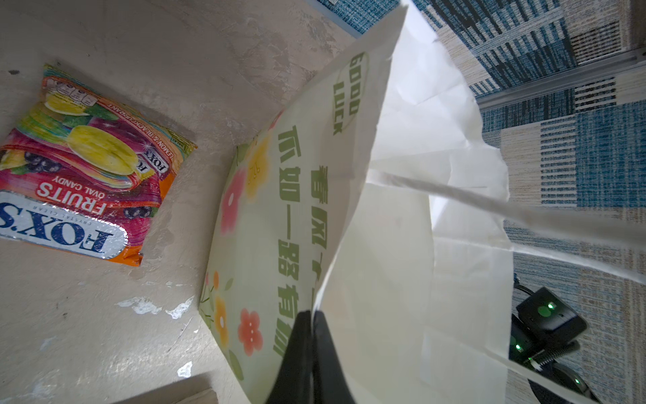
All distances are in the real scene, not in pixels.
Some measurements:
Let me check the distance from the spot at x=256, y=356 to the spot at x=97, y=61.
307 millimetres
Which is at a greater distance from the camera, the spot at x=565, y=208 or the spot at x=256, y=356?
the spot at x=565, y=208
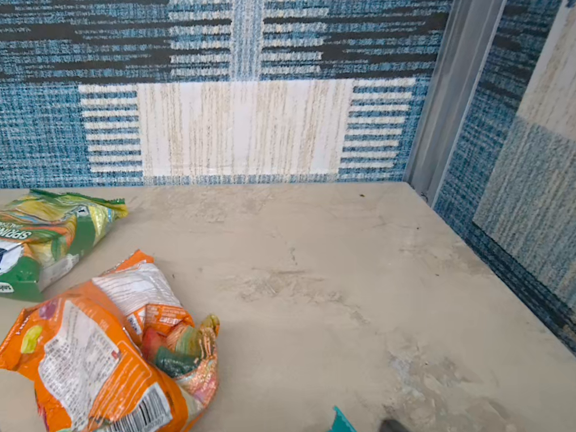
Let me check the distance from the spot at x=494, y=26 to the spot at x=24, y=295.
499 millimetres
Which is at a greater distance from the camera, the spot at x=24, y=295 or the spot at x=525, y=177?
the spot at x=525, y=177
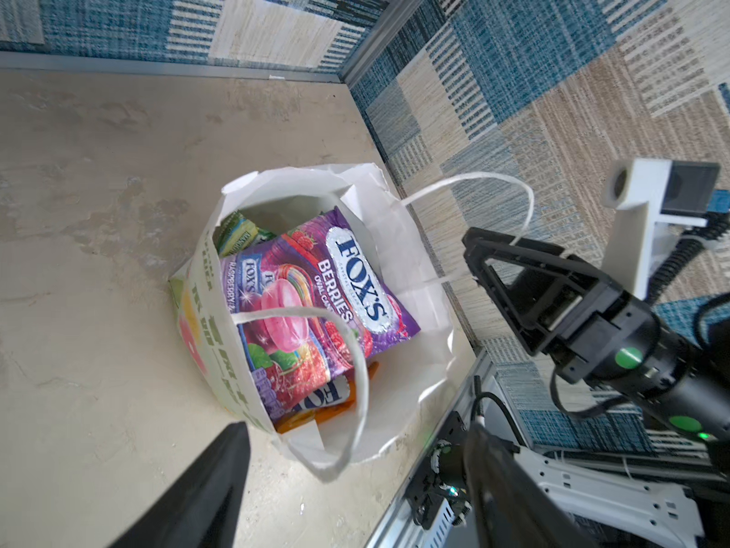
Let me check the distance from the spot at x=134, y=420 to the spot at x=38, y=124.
325 millimetres
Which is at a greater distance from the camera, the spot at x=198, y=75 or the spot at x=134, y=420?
the spot at x=198, y=75
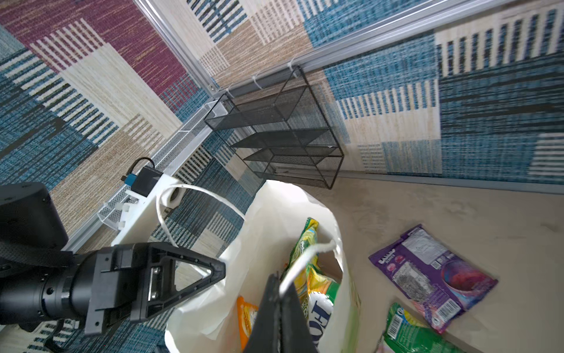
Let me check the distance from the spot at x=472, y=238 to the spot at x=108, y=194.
879 millimetres
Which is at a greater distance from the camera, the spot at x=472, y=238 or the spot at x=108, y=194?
the spot at x=108, y=194
